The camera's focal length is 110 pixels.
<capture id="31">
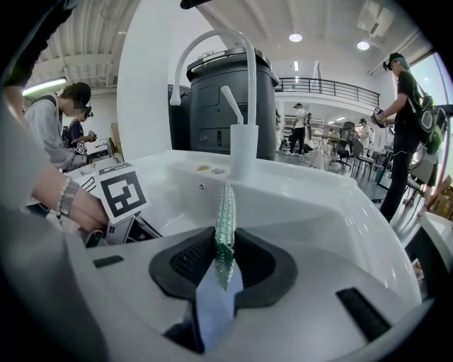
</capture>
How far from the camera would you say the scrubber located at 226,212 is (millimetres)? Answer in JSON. {"answer_mm": 104}
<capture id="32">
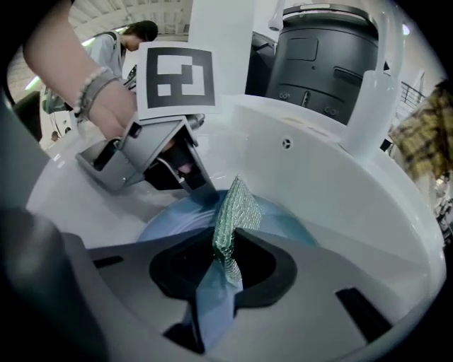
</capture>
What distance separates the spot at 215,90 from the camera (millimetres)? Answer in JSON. {"answer_mm": 72}
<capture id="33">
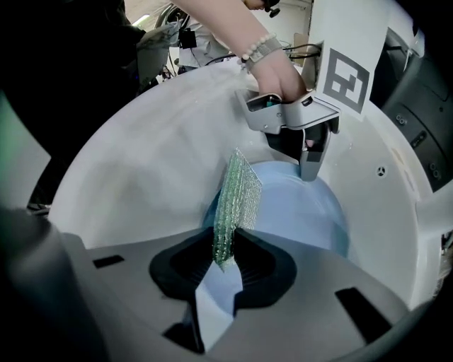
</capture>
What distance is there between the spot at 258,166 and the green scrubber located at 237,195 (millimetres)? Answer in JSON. {"answer_mm": 78}
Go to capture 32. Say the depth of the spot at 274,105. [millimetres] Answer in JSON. {"answer_mm": 249}
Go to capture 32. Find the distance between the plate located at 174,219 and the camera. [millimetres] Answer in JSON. {"answer_mm": 133}
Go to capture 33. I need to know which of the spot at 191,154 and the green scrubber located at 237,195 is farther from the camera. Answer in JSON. {"answer": "spot at 191,154"}
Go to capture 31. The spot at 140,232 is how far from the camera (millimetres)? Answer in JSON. {"answer_mm": 136}
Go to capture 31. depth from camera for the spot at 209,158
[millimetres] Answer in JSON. {"answer_mm": 347}
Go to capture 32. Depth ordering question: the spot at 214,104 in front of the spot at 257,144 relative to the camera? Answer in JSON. {"answer": true}
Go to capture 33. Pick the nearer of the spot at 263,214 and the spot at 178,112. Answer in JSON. {"answer": "spot at 178,112"}
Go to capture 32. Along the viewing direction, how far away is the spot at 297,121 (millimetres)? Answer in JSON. {"answer_mm": 166}
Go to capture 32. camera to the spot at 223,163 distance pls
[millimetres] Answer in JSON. {"answer_mm": 253}
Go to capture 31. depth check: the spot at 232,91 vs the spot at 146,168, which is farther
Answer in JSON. {"answer": "spot at 232,91"}
